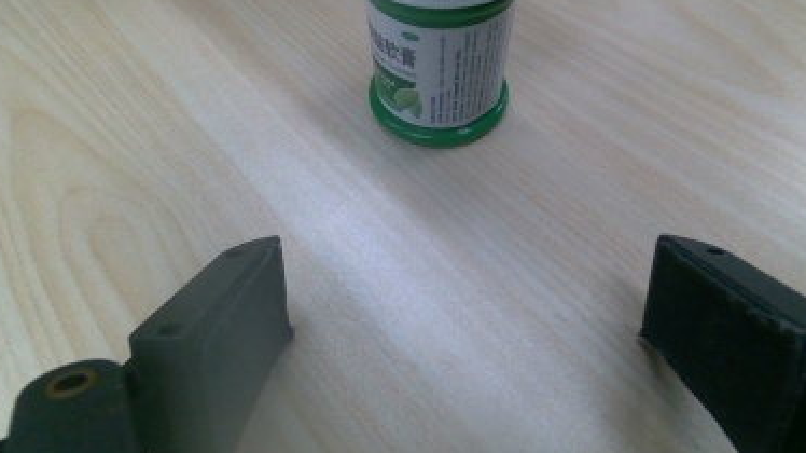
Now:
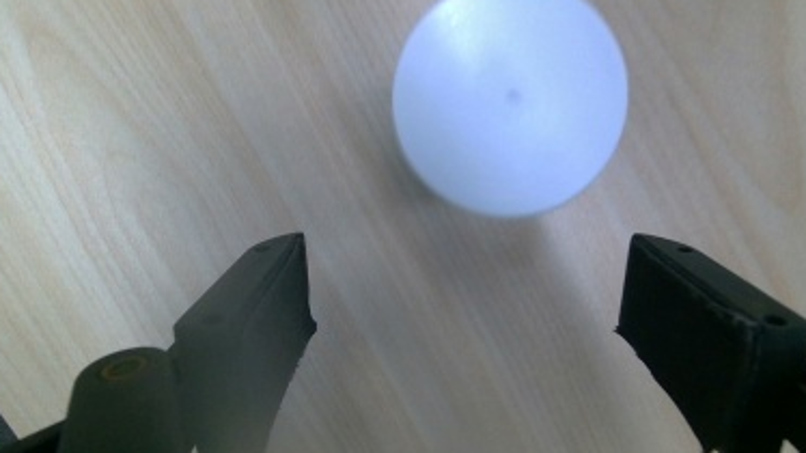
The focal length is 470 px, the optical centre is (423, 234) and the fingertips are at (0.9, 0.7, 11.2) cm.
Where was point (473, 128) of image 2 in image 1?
out of view
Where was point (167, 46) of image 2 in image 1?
[146, 99]
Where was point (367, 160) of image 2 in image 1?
[345, 141]
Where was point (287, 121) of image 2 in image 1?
[261, 128]
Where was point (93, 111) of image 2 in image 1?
[63, 158]
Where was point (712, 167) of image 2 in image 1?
[686, 83]
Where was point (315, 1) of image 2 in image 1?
[281, 47]
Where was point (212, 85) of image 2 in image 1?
[187, 117]
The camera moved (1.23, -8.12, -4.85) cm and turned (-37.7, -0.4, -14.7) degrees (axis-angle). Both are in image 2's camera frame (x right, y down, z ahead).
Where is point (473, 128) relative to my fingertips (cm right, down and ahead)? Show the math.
Same point in image 1: out of view, so can't triangulate
Estimated depth ≈ 8.1 cm
Right of the camera = (x − centre x) × depth / focal length = (473 − 423) × 8.1 / 470 = 0.9 cm
Down from the camera = (y − centre y) × depth / focal length = (128 − 234) × 8.1 / 470 = -1.8 cm
Offset = (right, down, depth) − fingertips = (0.9, -1.8, 8.1) − (0.9, 0.7, 11.2) = (0.0, -2.5, -3.1) cm
Between the fingers? no
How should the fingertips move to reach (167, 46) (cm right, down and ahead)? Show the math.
Same point in image 1: (146, 99)
Lens distortion: small
With the camera's turn undone = (146, 99) rotated by (37.7, 0.4, 14.7) degrees = (82, -553)
Parallax in y = -553 − 46 = -599 px
Pixels from centre = -553 − 234 = -787 px
Depth = (focal length × move down − pixels from centre × move ahead) / parallax = (470 × (-8.12) − (-787) × (-4.85)) / (-599) = (-3816.4 − 3816.95) / (-599) = -7633.35 / (-599) = 12.7 cm
Right of the camera = (x − centre x) × depth / focal length = (167 − 423) × 12.7 / 470 = -6.9 cm
Down from the camera = (y − centre y) × depth / focal length = (46 − 234) × 12.7 / 470 = -5.1 cm
Offset = (right, down, depth) − fingertips = (-6.9, -5.1, 12.7) − (0.9, 0.7, 11.2) = (-7.8, -5.8, 1.5) cm
Between the fingers? no
